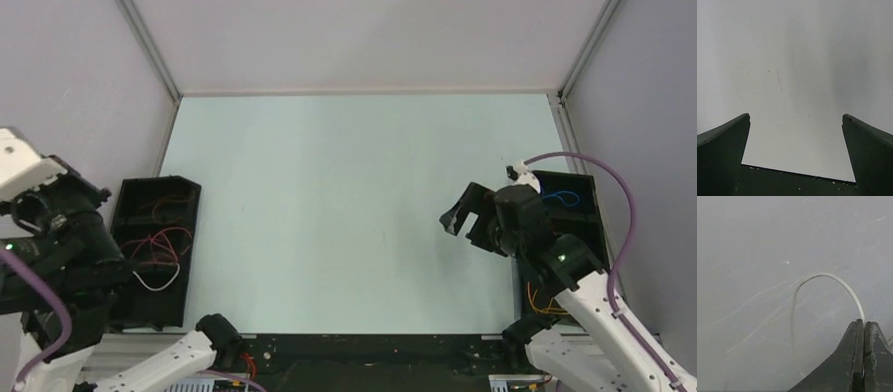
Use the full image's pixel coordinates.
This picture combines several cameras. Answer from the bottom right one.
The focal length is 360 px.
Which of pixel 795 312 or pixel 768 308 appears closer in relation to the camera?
pixel 768 308

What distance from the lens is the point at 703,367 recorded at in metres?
0.411

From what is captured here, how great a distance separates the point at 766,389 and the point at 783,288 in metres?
0.173

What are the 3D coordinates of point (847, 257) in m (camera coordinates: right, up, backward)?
(0.075, 0.053, -0.507)

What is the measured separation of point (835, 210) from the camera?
43.5 centimetres

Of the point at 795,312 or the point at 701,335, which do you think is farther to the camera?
the point at 795,312

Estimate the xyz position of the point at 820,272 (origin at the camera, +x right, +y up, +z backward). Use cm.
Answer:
(3.4, 2.9, -47.7)

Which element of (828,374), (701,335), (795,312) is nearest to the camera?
(828,374)

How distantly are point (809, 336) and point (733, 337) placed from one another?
15.5 cm

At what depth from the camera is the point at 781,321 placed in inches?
18.55

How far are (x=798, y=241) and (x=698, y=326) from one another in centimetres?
13.8

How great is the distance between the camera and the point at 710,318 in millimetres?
380

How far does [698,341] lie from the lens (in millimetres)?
384

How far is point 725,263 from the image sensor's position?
0.355m

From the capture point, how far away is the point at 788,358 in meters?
0.534

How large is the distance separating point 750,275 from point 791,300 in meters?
0.092

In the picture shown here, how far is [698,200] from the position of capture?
0.996 feet
